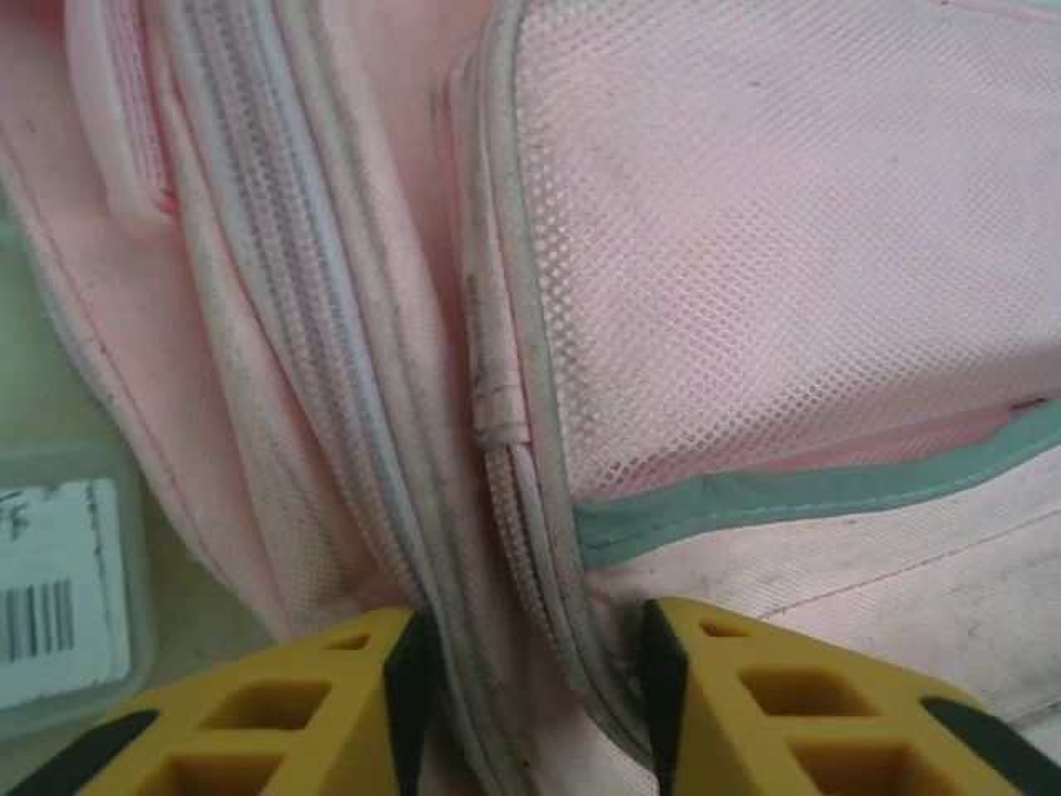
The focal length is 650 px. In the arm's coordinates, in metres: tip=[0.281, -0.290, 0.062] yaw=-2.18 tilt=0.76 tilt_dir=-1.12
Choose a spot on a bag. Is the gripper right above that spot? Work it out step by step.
Bag: pixel (521, 319)
Where the gripper would land: (529, 629)
Error right in the picture ≈ -0.008 m
Error up in the picture ≈ 0.042 m
Picture right, in the arm's axes = (cos(yaw), sin(yaw)) = (cos(-2.18), sin(-2.18)) = (-0.572, -0.820)
Picture up, in the arm's axes = (-sin(yaw), cos(yaw)) = (0.820, -0.572)
Move = error right × picture right + error up × picture up = -0.008 × (-0.572, -0.820) + 0.042 × (0.820, -0.572) = (0.039, -0.017) m
New position = tip + move = (0.281, -0.290) + (0.039, -0.017) = (0.320, -0.307) m
Distance to move = √(0.039² + (-0.017)²) = 0.043 m
Lined up (within 0.02 m)? 0.043 ≥ 0.02, so no
